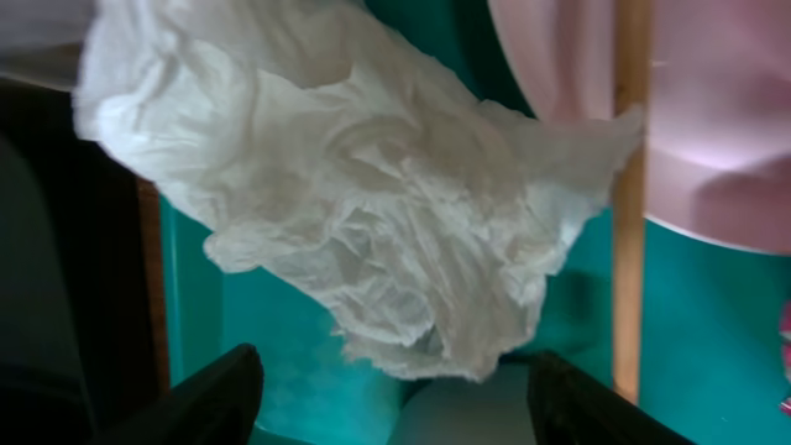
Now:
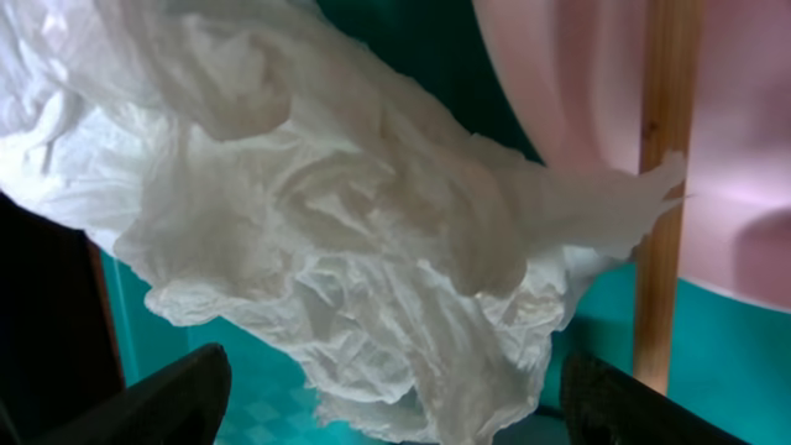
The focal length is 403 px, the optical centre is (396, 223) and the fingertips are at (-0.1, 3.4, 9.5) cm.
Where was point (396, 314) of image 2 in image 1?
[417, 256]
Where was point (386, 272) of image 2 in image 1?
[410, 218]
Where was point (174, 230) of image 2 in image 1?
[235, 182]
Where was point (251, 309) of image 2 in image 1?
[289, 261]
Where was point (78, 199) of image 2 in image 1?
[158, 154]
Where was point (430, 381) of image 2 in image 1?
[446, 313]
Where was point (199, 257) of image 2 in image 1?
[254, 206]
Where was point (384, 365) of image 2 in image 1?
[404, 308]
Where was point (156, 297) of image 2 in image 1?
[213, 242]
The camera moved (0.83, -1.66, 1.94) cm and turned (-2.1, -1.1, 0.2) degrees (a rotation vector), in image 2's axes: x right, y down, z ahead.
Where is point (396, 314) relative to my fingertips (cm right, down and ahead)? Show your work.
Match in image 1: (417, 256)
Lens distortion: small
Without the rotation = (417, 256) rotated by (2.1, 1.1, -0.2) degrees = (425, 241)
Parallax in y = 241 - 314 = -73 px
Pixels from centre = 241 - 223 = 18 px
Depth = (focal length * move down - pixels from centre * move ahead) / parallax = (403 * (-1.66) - 18 * 1.94) / (-73) = (-668.98 - 34.92) / (-73) = -703.9 / (-73) = 9.6 cm
Right of the camera = (x - centre x) * depth / focal length = (396 - 396) * 9.6 / 403 = 0.0 cm
Down from the camera = (y - centre y) * depth / focal length = (314 - 223) * 9.6 / 403 = 2.2 cm
From the fingertips = (right, down, depth) - fingertips = (0.0, 2.2, 9.6) - (-0.1, 3.4, 9.5) = (0.1, -1.2, 0.1) cm
Between the fingers? maybe
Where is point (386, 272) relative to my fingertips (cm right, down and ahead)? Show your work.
Match in image 1: (410, 218)
Lens distortion: small
Without the rotation = (410, 218) rotated by (2.1, 1.1, -0.2) degrees = (418, 203)
Parallax in y = 203 - 272 = -69 px
Pixels from centre = 203 - 223 = -20 px
Depth = (focal length * move down - pixels from centre * move ahead) / parallax = (403 * (-1.66) - (-20) * 1.94) / (-69) = (-668.98 - (-38.8)) / (-69) = -630.18 / (-69) = 9.1 cm
Right of the camera = (x - centre x) * depth / focal length = (386 - 396) * 9.1 / 403 = -0.2 cm
Down from the camera = (y - centre y) * depth / focal length = (272 - 223) * 9.1 / 403 = 1.1 cm
From the fingertips = (right, down, depth) - fingertips = (-0.2, 1.1, 9.1) - (-0.1, 3.4, 9.5) = (-0.1, -2.3, -0.4) cm
Between the fingers? no
